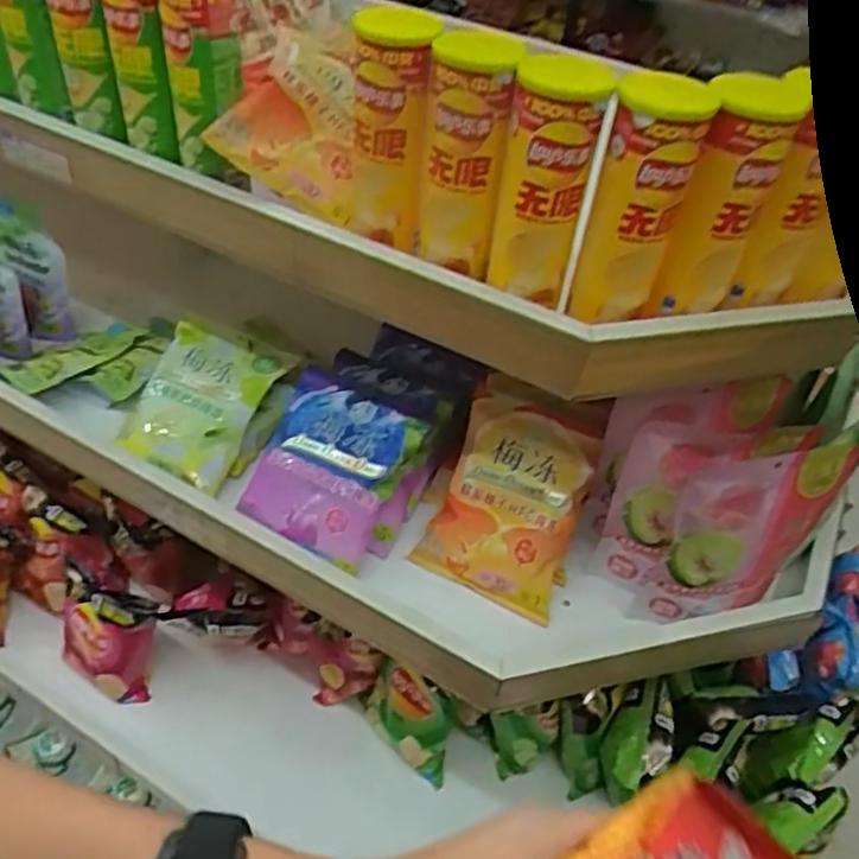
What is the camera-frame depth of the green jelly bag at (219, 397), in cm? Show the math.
Opposite edges: (245, 335), (170, 474)
Physical size across the line of sight ≈ 19.0 cm
Size in pixels = √((245 - 170)² + (474 - 335)²) = 158 px
Focal length ≈ 750 px
Depth = focal length · physical size / size in pixels = 750 · 19.0 / 158 = 90.2 cm
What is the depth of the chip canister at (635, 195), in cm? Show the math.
Opposite edges: (671, 73), (614, 322)
Physical size across the line of sight ≈ 19.5 cm
Size in pixels = √((671 - 614)² + (322 - 73)²) = 255 px
Depth = focal length · physical size / size in pixels = 750 · 19.5 / 255 = 57.4 cm
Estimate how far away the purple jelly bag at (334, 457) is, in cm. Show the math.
Opposite edges: (376, 390), (297, 544)
Physical size across the line of sight ≈ 19.3 cm
Size in pixels = √((376 - 297)² + (544 - 390)²) = 173 px
Depth = focal length · physical size / size in pixels = 750 · 19.3 / 173 = 83.7 cm
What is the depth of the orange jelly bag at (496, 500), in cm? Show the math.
Opposite edges: (548, 393), (478, 593)
Physical size across the line of sight ≈ 23.1 cm
Size in pixels = √((548 - 478)² + (593 - 393)²) = 212 px
Depth = focal length · physical size / size in pixels = 750 · 23.1 / 212 = 81.7 cm
